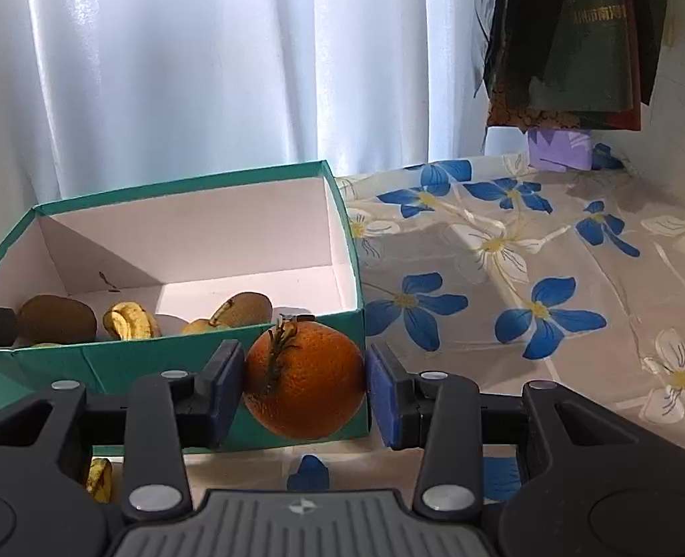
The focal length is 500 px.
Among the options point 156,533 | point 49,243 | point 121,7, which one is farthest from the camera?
point 121,7

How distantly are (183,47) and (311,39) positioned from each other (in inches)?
6.15

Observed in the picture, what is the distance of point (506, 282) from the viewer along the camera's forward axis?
44.1cm

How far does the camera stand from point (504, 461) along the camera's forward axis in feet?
0.923

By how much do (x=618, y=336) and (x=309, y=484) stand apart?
0.880ft

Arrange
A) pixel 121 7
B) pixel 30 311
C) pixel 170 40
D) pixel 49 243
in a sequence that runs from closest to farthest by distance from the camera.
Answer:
1. pixel 30 311
2. pixel 49 243
3. pixel 121 7
4. pixel 170 40

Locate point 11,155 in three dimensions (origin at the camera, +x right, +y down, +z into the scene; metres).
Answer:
(-0.425, -0.151, 0.523)

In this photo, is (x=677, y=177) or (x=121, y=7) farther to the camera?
(x=677, y=177)

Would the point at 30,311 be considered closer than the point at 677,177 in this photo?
Yes

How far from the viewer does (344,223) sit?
1.126ft

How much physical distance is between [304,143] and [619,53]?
1.380ft

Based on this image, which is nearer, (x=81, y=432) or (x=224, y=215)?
(x=81, y=432)

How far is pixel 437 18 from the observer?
0.549 meters

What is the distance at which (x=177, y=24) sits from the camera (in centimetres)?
50.0

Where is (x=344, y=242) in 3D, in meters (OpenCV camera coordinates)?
(0.001, -0.025, 0.352)

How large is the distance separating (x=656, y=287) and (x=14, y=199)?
0.756 metres

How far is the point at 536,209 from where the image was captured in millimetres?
537

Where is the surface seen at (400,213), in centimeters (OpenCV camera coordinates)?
(6.5, -7.1, 54.7)

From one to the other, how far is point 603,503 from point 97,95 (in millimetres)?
613

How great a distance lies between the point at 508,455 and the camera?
0.285m

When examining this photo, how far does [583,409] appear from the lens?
0.263 ft

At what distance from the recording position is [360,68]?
0.579m

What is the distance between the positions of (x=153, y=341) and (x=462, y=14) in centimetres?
53.0
